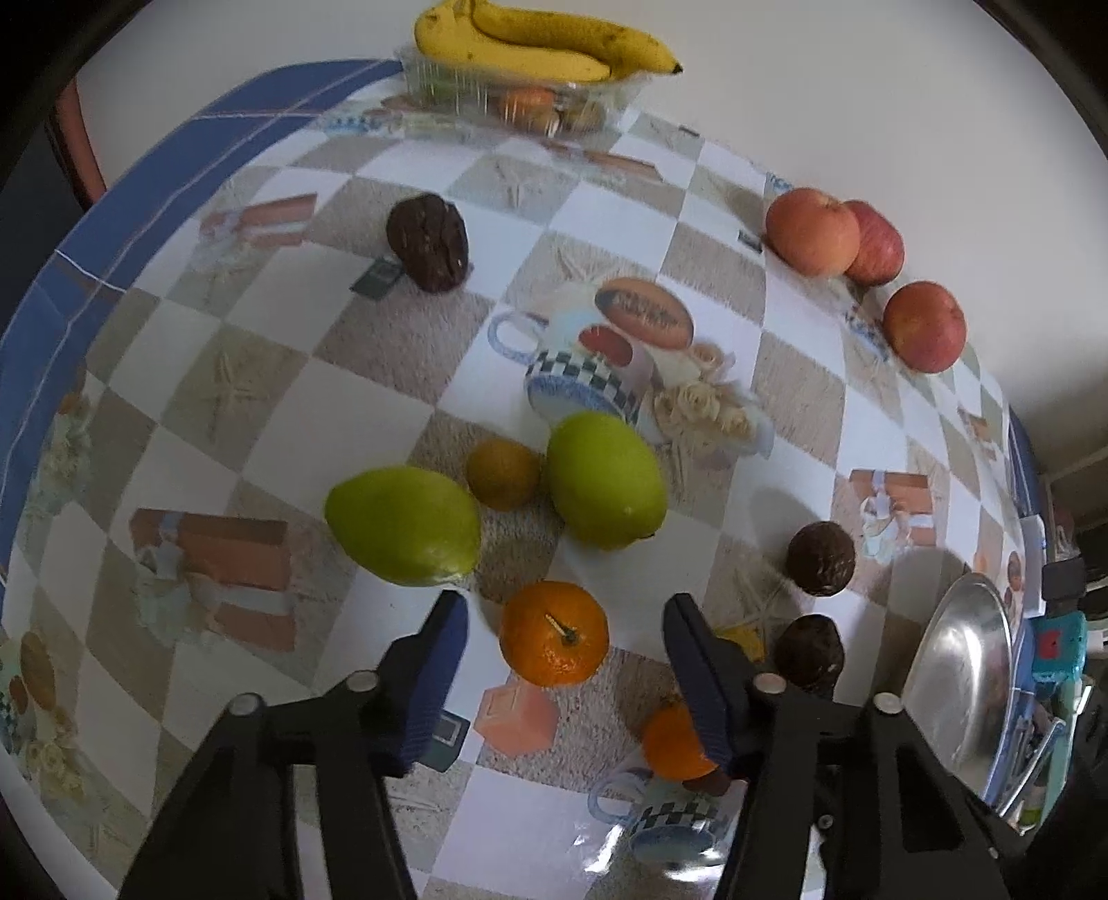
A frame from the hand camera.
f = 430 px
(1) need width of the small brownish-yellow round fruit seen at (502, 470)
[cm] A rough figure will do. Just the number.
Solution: 3
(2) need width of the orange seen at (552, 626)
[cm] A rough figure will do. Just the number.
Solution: 4
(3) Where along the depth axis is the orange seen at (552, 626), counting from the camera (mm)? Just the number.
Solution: 126
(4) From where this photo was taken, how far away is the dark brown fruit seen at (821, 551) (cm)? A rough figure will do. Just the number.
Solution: 16
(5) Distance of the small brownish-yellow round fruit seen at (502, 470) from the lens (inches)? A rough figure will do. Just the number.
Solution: 6
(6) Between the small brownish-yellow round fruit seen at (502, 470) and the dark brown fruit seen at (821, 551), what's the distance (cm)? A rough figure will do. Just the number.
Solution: 14
